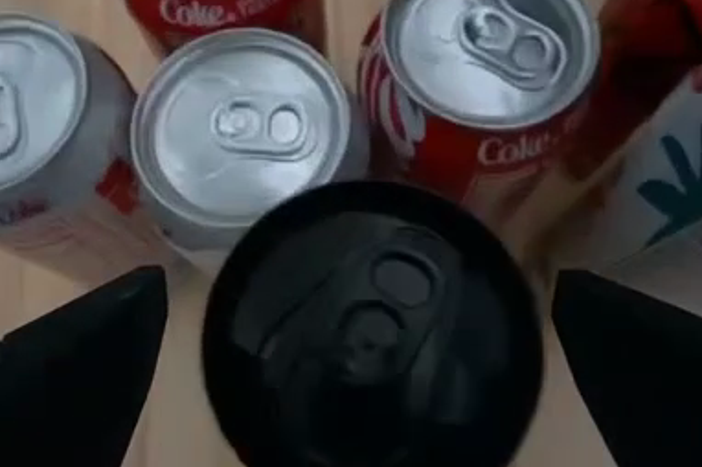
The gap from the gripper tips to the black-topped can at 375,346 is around 16mm.
